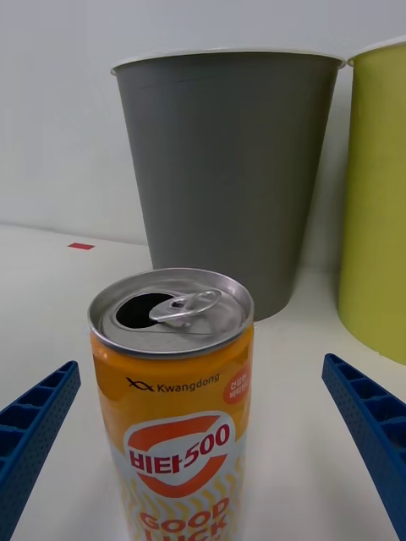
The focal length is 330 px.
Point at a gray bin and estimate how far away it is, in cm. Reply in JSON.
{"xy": [230, 164], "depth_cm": 25.6}
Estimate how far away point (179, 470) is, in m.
0.101
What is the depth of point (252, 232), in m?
0.286
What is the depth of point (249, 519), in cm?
16.7
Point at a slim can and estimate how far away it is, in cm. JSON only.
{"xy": [173, 373], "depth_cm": 8.7}
